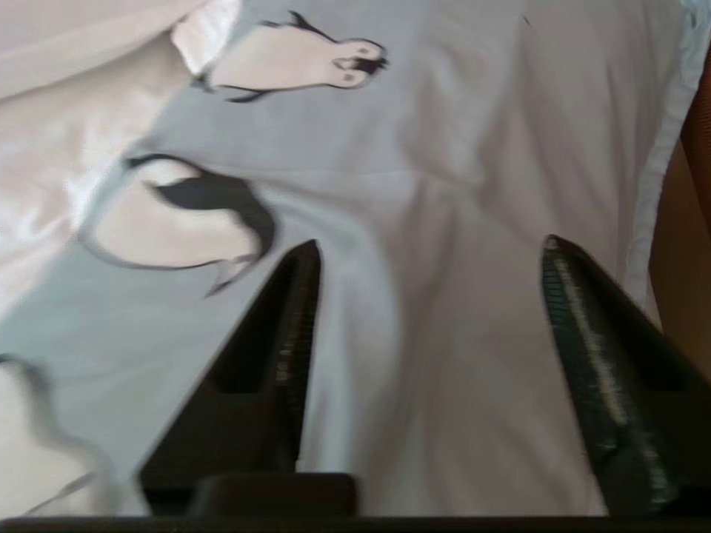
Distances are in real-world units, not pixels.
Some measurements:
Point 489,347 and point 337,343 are 0.06 metres apart.
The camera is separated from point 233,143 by 0.27 metres.
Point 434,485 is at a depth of 0.16 metres.
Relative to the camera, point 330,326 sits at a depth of 0.18 metres.
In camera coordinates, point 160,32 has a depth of 0.57 metres.
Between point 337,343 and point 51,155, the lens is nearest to point 337,343.
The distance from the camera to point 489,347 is 0.18 metres.
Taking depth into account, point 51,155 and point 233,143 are 0.40 metres apart.
